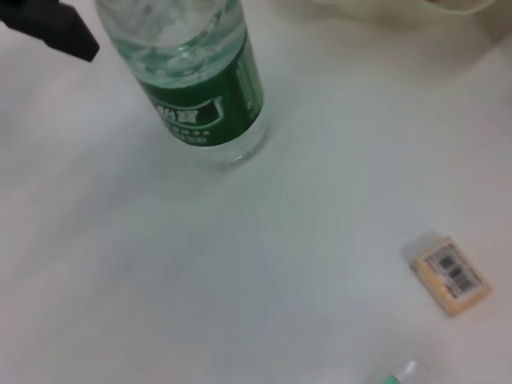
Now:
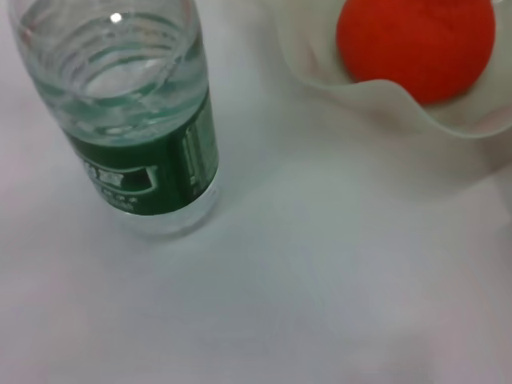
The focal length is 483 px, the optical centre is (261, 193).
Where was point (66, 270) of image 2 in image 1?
[162, 207]
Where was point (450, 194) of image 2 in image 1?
[465, 70]
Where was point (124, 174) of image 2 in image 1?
[198, 110]
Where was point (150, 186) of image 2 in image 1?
[218, 116]
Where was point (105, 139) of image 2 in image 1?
[179, 81]
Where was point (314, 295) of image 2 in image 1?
[366, 180]
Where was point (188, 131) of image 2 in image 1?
[239, 62]
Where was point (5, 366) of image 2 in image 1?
[139, 287]
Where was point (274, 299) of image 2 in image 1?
[335, 190]
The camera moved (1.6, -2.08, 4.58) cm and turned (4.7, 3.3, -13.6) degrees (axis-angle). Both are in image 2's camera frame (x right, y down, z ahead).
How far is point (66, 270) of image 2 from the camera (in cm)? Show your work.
Match in image 1: (162, 207)
Lens distortion: small
Corrected for the turn = (162, 207) rotated by (-4.7, -3.3, 13.6) degrees = (127, 219)
Shift in x = 127 - 66 = 61 px
Pixels from centre = 127 - 261 = -134 px
Depth = (focal length × move right - pixels from centre × move ahead) / shift = (483 × 1.6 - (-134) × 4.58) / 61 = (772.8 - (-613.72)) / 61 = 1386.52 / 61 = 22.7 cm
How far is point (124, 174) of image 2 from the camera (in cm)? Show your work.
Match in image 1: (198, 110)
Lens distortion: small
Corrected for the turn = (198, 110) rotated by (-4.7, -3.3, 13.6) degrees = (187, 134)
Shift in x = 187 - 124 = 63 px
Pixels from centre = 187 - 261 = -74 px
Depth = (focal length × move right - pixels from centre × move ahead) / shift = (483 × 1.6 - (-74) × 4.58) / 63 = (772.8 - (-338.92)) / 63 = 1111.72 / 63 = 17.6 cm
